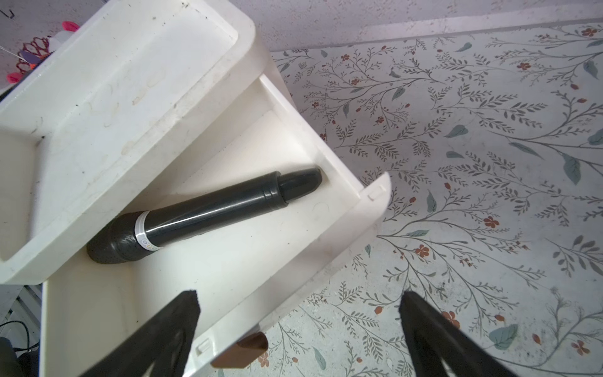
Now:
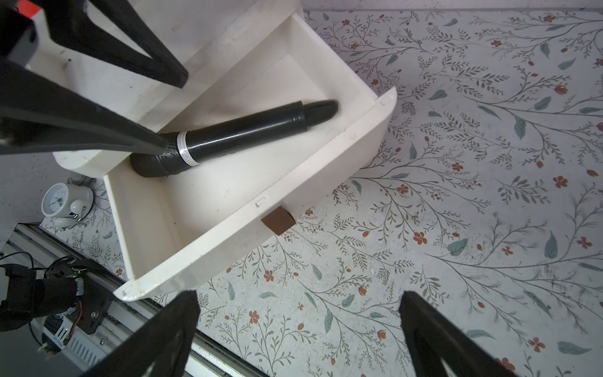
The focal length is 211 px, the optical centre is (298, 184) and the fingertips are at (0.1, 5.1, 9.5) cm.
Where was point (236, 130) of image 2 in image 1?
[200, 210]
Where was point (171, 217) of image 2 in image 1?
[133, 313]
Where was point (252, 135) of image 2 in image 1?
[219, 215]
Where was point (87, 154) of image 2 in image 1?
[17, 264]
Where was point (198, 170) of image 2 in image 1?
[167, 251]
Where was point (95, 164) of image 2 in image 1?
[28, 273]
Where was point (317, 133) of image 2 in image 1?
[301, 207]
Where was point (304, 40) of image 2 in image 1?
[277, 103]
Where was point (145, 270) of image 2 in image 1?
out of view
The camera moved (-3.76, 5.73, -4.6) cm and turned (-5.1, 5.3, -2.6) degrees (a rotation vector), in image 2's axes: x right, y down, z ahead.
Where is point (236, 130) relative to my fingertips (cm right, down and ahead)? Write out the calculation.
Same point in image 1: (200, 210)
Lens distortion: small
Without the rotation = (200, 210) rotated by (5.1, -5.3, 2.6) degrees = (175, 187)
Parallax in x = 175 - 236 = -61 px
Pixels from centre = 175 - 298 = -123 px
Depth = (focal length · move right - pixels from centre · move ahead) / parallax = (211 · (-3.76) - (-123) · (-4.6)) / (-61) = (-793.36 - 565.8) / (-61) = -1359.16 / (-61) = 22.3 cm
Right of the camera ≈ -6.6 cm
Down from the camera ≈ -5.4 cm
Offset = (right, down, depth) - fingertips = (-6.6, -5.4, 22.3) - (0.1, 5.1, 9.5) = (-6.7, -10.5, 12.8) cm
Would closing now pinch that exact spot? no
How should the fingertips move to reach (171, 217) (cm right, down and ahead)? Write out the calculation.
Same point in image 1: (133, 313)
Lens distortion: small
Without the rotation = (133, 313) rotated by (5.1, -5.3, 2.6) degrees = (103, 289)
Parallax in y = 289 - 217 = 72 px
Pixels from centre = 289 - 184 = 105 px
Depth = (focal length · move down - pixels from centre · move ahead) / parallax = (211 · 5.73 - 105 · (-4.6)) / 72 = (1209.03 - (-483)) / 72 = 1692.03 / 72 = 23.5 cm
Right of the camera ≈ -14.2 cm
Down from the camera ≈ 3.4 cm
Offset = (right, down, depth) - fingertips = (-14.2, 3.4, 23.5) - (0.1, 5.1, 9.5) = (-14.3, -1.7, 14.0) cm
Would closing now pinch that exact spot? no
